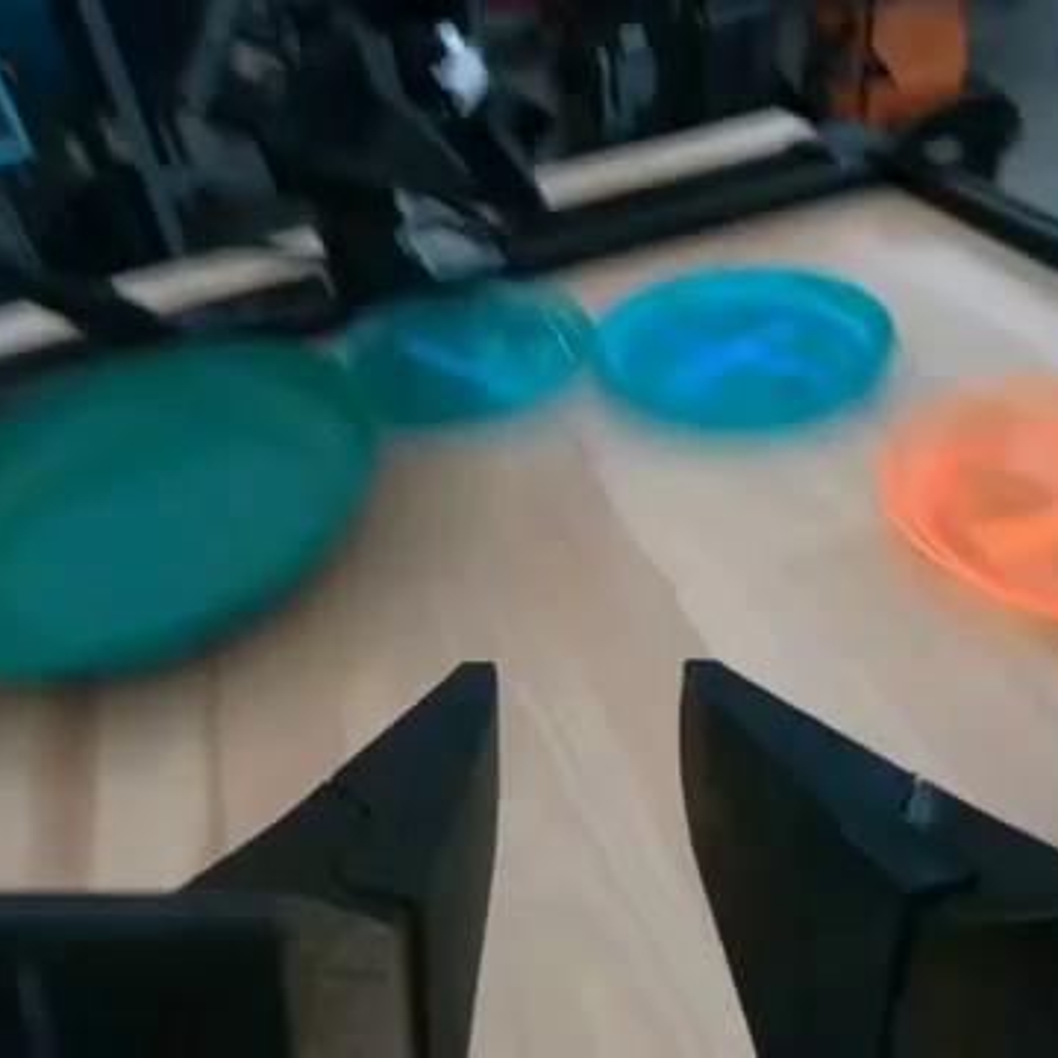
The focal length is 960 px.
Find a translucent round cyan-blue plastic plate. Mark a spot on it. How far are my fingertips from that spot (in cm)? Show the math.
Where the fingertips would meet: pixel (587, 699), depth ≈ 10.9 cm
Translucent round cyan-blue plastic plate: pixel (745, 348), depth ≈ 51.6 cm
Ahead = object depth - fingertip depth = 51.6 - 10.9 = 40.7 cm
Right of the fingertips ≈ 12.5 cm
Down from the fingertips ≈ -12.0 cm
Straight-line distance = √(ahead² + right² + down²) = √(40.7² + 12.5² + (-12.0)²) = 44.2 cm
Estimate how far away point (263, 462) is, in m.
0.490
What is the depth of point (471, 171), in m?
0.424
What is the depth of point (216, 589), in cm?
42.1
